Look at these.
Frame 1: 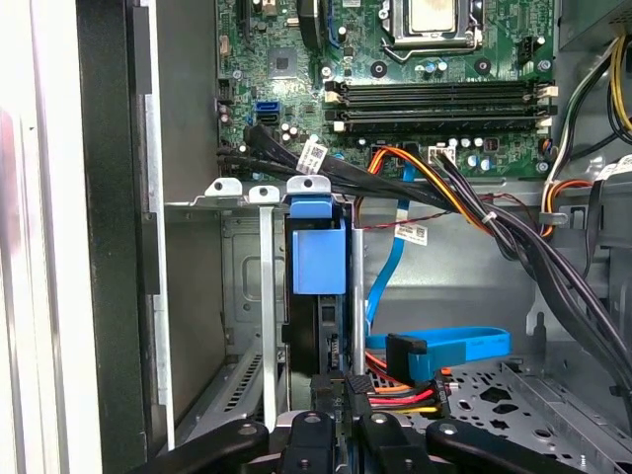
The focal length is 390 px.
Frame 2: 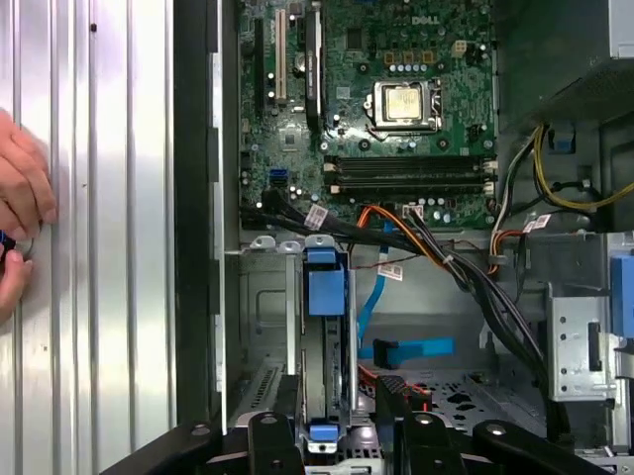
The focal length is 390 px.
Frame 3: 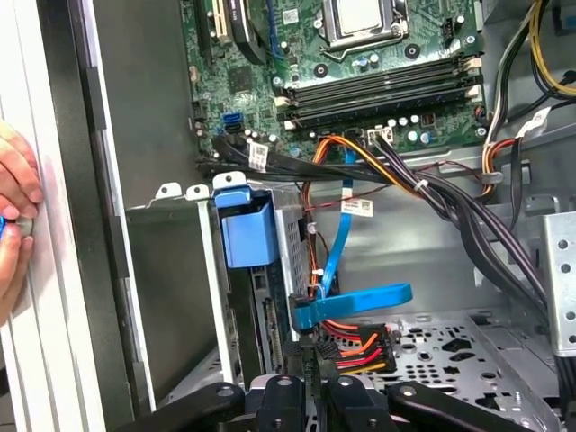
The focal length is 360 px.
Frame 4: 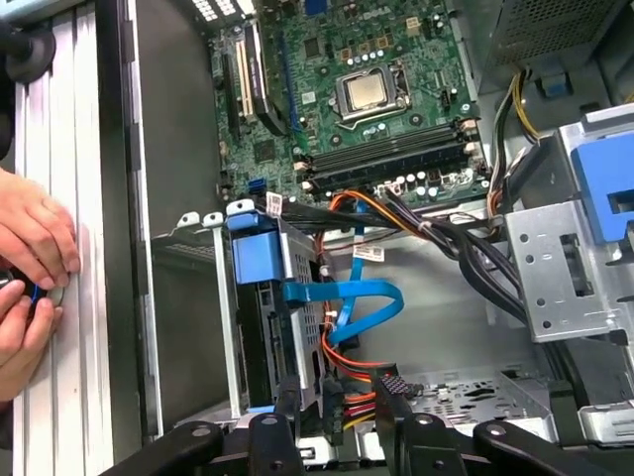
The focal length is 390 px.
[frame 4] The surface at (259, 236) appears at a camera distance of 22 cm.
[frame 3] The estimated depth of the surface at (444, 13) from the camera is 28 cm.
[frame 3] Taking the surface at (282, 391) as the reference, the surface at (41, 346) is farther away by 30 cm.
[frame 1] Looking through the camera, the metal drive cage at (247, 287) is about 32 cm away.
